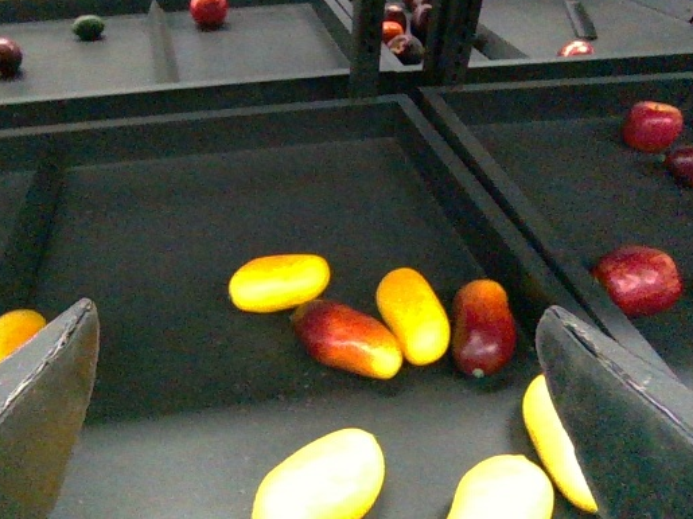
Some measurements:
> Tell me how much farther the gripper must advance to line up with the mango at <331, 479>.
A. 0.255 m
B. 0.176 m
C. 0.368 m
B
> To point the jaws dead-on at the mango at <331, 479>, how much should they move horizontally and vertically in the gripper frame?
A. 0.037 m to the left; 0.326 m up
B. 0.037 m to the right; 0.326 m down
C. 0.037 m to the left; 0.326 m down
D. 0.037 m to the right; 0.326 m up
B
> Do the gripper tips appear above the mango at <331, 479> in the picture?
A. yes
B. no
A
